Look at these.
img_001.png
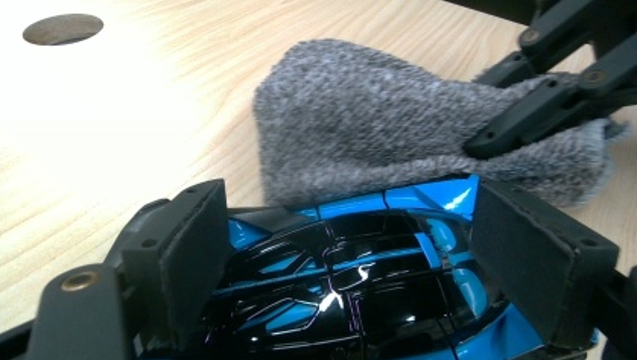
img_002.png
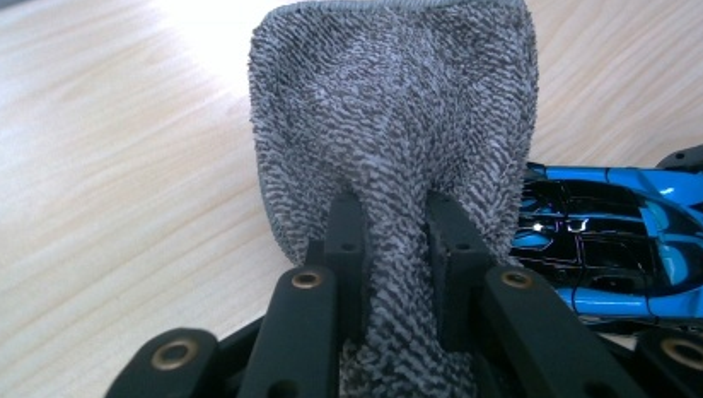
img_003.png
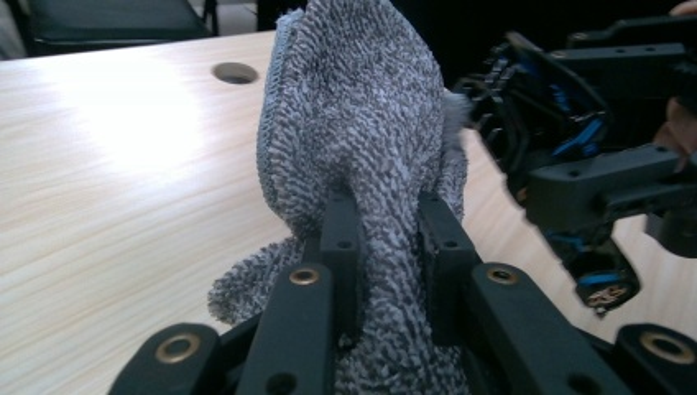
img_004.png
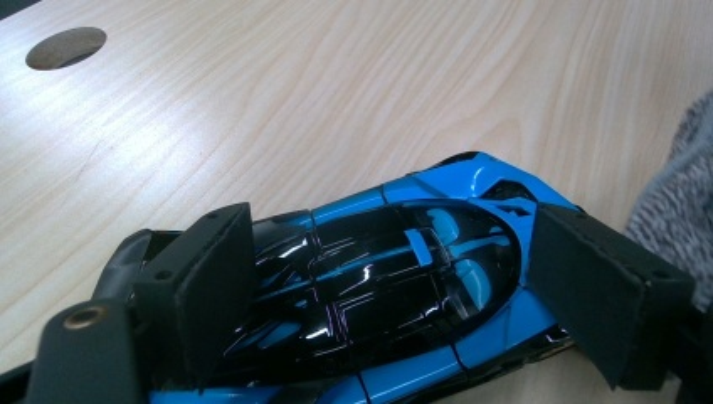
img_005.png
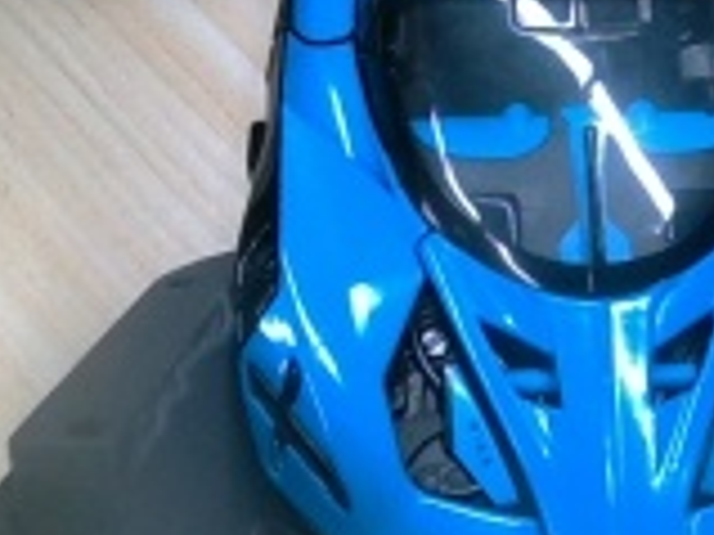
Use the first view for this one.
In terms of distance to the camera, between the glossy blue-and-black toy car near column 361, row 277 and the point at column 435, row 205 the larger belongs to the point at column 435, row 205.
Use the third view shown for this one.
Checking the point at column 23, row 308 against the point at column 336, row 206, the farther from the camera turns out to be the point at column 23, row 308.
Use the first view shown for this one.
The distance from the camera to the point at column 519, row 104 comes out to 12.2 cm.
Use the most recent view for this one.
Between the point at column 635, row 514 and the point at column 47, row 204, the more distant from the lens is the point at column 47, row 204.
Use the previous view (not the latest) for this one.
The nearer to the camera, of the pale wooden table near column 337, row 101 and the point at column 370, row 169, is the point at column 370, row 169.
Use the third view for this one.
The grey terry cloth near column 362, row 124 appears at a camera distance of 9.8 cm.
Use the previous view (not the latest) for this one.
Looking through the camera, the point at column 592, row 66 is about 19.1 cm away.
